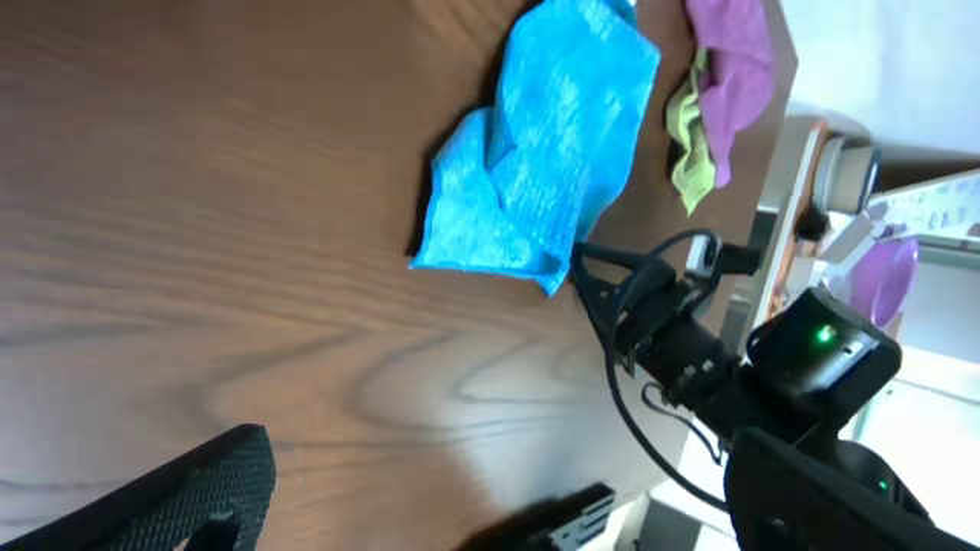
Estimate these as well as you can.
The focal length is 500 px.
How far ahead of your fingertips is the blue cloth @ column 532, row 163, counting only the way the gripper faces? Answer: 28.4 cm
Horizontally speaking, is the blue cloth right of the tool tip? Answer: yes
